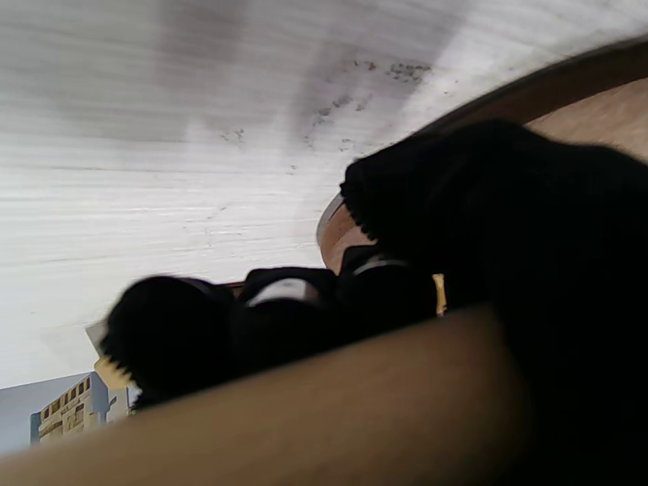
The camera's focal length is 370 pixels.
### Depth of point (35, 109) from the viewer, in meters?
0.082

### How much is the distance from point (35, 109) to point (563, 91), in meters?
0.162

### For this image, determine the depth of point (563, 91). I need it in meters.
0.134

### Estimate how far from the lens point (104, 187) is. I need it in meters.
0.110

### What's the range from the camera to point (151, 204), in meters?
0.125

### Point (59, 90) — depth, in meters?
0.080

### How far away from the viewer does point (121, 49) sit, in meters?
0.077

